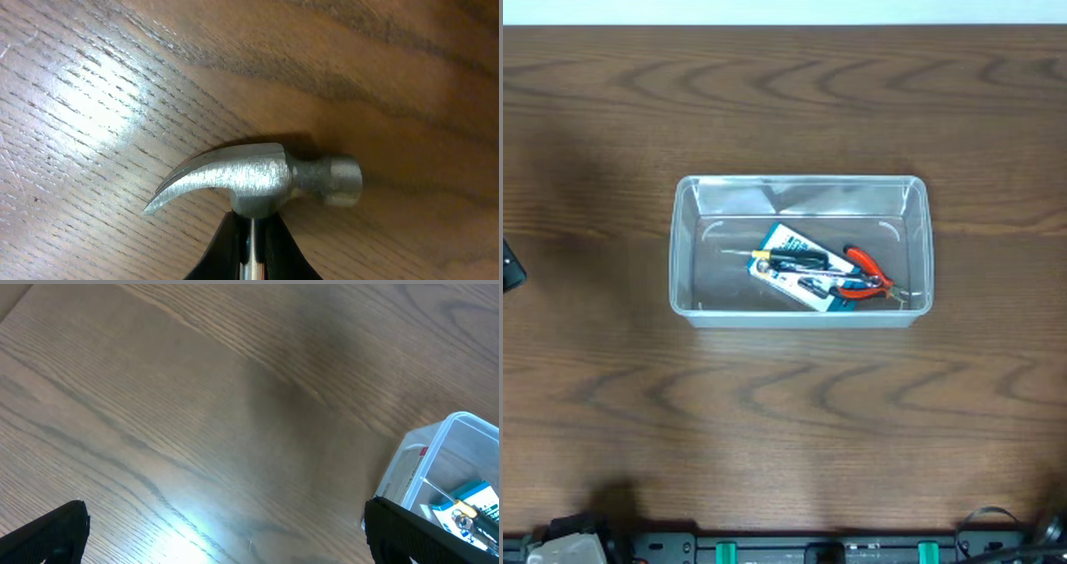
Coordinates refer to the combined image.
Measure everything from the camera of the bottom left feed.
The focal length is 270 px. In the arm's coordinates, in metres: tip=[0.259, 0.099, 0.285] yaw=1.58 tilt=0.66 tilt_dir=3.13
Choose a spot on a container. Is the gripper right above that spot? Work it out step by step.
Container: at (432, 453)
Where the gripper would land: (230, 482)
Offset right in the picture ≈ 0.225 m
Offset up in the picture ≈ 0.036 m
Picture right, in the arm's axes = (cos(yaw), sin(yaw)) = (cos(1.58), sin(1.58)) = (-0.009, 1.000)
Picture up, in the arm's axes = (-sin(yaw), cos(yaw)) = (-1.000, -0.009)
Move = offset right * picture right + offset up * picture up = 0.225 * (-0.009, 1.000) + 0.036 * (-1.000, -0.009) = (-0.038, 0.225) m
Goal = tip + move = (0.259, 0.099) + (-0.038, 0.225) = (0.221, 0.324) m
Distance to move = sqrt((-0.038)^2 + 0.225^2) = 0.228 m
Lined up (within 0.02 m)? 0.228 >= 0.02, so no
